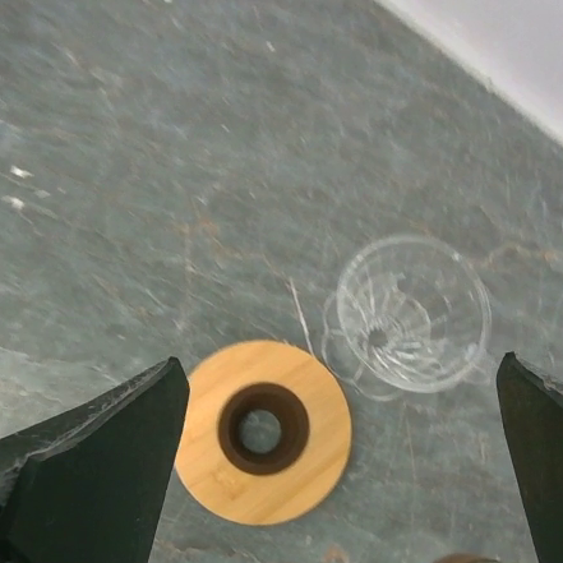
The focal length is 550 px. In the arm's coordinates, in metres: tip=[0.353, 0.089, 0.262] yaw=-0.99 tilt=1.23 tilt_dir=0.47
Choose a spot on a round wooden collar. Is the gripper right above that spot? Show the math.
Round wooden collar: pixel (257, 488)
Spot straight below the gripper: (243, 444)
Offset right in the image ≈ 0.009 m
Offset up in the image ≈ -0.029 m
Image right, in the arm's axes = (cos(yaw), sin(yaw)) = (cos(-0.99), sin(-0.99)) = (0.549, -0.836)
Image up, in the arm's axes = (-sin(yaw), cos(yaw)) = (0.836, 0.549)
Move = offset right × image right + offset up × image up = 0.009 × (0.549, -0.836) + (-0.029) × (0.836, 0.549) = (-0.019, -0.023) m
Target = tip + move = (0.353, 0.089) + (-0.019, -0.023) = (0.334, 0.066) m
Length of the move = √((-0.019)² + (-0.023)²) = 0.030 m
Lined up (within 0.02 m)? 0.030 ≥ 0.02, so no
